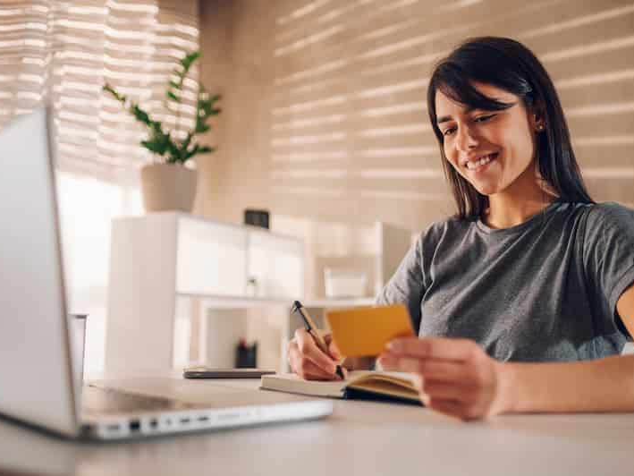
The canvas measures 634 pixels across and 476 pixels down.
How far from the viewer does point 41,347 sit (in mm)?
491

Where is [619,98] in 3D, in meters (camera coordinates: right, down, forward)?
(1.32, -0.61, 2.71)

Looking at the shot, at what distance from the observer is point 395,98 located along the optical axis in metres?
3.33

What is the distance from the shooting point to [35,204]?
49 cm

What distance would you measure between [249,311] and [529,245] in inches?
98.1

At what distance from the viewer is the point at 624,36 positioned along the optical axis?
272cm

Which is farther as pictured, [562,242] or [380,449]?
[562,242]

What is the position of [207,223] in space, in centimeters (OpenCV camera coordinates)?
(-51, -7, 297)

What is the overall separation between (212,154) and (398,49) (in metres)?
1.35

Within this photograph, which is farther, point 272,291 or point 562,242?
point 272,291

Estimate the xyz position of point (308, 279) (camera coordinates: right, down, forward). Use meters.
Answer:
(-0.04, 0.23, 3.52)

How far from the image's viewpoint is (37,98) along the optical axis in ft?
9.59

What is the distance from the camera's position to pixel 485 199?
1546mm

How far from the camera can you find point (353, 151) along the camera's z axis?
136 inches

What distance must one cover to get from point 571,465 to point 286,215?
3224mm

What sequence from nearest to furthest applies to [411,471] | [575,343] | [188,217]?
1. [411,471]
2. [575,343]
3. [188,217]

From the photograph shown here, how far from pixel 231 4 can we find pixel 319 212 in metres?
1.53

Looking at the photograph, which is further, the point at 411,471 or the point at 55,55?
the point at 55,55

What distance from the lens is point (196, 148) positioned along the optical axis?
120 inches

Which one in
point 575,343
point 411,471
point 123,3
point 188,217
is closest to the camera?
point 411,471

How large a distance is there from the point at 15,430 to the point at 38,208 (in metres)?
0.21

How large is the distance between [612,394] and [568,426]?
13 cm

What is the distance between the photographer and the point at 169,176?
295cm
